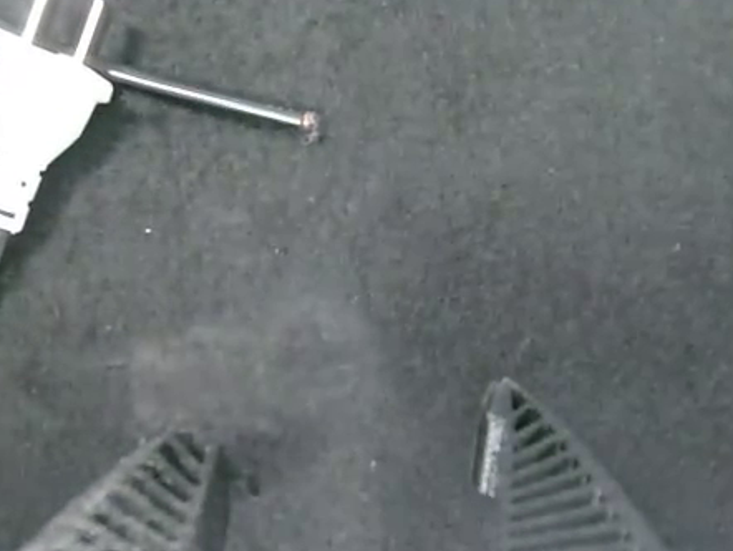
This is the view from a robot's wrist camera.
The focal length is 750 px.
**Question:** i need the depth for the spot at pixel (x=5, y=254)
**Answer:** Roughly 6.6 inches.

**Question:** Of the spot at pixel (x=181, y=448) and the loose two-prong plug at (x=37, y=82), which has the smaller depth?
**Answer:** The spot at pixel (x=181, y=448).

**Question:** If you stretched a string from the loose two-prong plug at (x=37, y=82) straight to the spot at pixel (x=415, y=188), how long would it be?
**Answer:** Roughly 3.3 inches.

